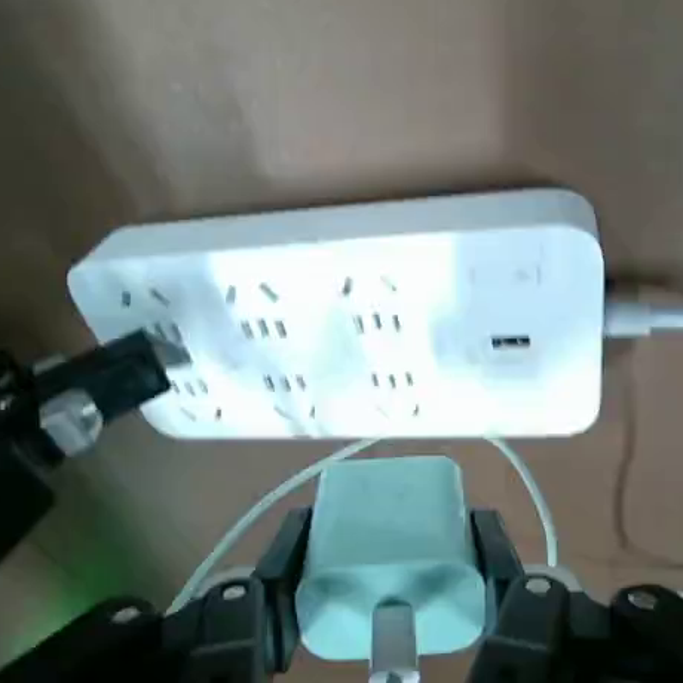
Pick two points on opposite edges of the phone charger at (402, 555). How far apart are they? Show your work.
Real size: about 3.9 cm
Edge pixels: (305, 564), (475, 550)
Apparent size = sqrt((475 - 305)^2 + (564 - 550)^2) = 171 px
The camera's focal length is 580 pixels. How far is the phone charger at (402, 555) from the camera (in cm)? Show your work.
Depth = focal length * real size / apparent size = 580 * 3.9 / 171 = 13.2 cm
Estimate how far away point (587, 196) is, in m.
0.188
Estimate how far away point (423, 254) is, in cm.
17.5
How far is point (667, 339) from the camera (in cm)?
21.9
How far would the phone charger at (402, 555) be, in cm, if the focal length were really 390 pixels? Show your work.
Depth = focal length * real size / apparent size = 390 * 3.9 / 171 = 8.9 cm
